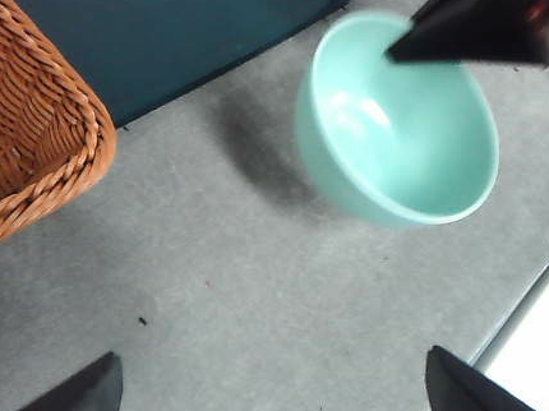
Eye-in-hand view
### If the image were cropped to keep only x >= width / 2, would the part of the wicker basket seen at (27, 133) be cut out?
yes

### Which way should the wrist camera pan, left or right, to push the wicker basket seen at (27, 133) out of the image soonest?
right

